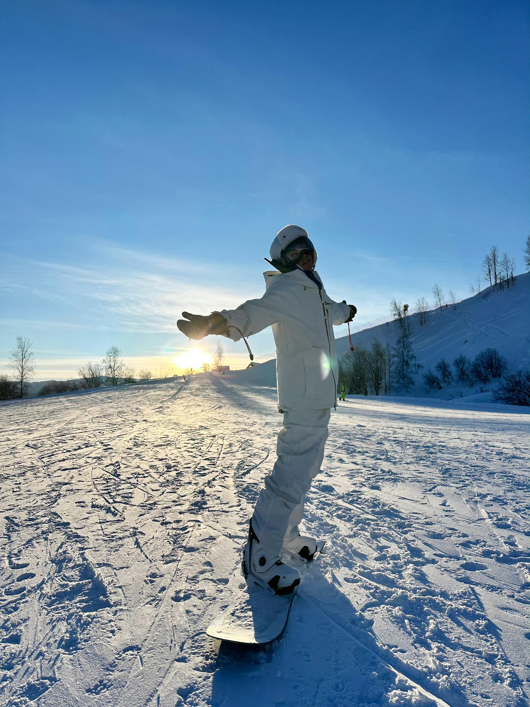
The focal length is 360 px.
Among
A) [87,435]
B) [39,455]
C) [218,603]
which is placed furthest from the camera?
[87,435]

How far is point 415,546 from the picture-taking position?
284 cm

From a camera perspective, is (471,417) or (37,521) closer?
(37,521)

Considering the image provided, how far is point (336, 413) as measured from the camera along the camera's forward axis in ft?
40.8

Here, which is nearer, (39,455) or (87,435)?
(39,455)

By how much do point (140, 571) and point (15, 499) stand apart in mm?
2363

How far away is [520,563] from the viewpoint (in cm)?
255

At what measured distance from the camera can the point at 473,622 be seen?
6.56 feet

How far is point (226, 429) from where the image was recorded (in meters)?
8.40

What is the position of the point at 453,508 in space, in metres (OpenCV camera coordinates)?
(1.87, 1.54, 3.62)

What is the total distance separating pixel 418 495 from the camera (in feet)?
13.1

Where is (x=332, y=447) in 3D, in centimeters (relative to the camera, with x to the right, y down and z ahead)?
(123, 172, 666)

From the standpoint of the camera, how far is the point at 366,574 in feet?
8.16

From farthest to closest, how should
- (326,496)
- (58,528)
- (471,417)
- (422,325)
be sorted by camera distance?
(422,325) > (471,417) > (326,496) > (58,528)

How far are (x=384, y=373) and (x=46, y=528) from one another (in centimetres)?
4856

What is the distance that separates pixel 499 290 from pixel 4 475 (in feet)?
254

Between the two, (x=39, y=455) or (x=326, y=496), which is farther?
(x=39, y=455)

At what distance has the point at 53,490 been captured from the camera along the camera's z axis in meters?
4.27

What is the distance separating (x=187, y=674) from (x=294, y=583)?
78 cm

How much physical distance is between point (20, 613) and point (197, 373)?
3515 cm

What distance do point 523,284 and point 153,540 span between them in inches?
3015

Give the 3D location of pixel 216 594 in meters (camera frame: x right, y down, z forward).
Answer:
(-0.31, 1.51, 2.28)

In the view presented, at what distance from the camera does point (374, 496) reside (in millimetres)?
3994
